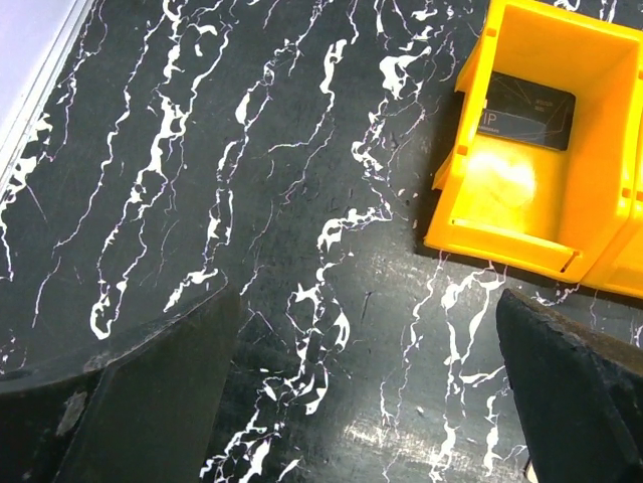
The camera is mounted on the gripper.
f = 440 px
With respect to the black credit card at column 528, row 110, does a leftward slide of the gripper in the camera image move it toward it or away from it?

Away from it.

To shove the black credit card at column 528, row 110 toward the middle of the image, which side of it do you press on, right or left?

Right.

